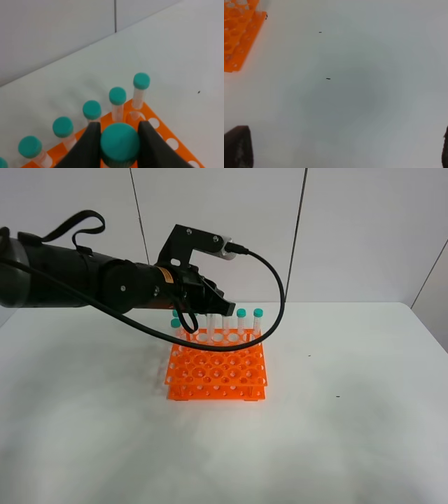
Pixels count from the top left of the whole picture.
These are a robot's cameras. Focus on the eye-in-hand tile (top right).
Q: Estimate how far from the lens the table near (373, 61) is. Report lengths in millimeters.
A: 484
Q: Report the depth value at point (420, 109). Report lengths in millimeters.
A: 418
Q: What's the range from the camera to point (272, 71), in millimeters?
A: 462
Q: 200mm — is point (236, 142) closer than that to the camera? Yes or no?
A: Yes
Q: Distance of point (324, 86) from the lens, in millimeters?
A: 443
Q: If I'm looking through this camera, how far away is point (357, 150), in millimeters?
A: 372
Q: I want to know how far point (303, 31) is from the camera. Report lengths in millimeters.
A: 533
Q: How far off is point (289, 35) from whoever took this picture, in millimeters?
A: 524
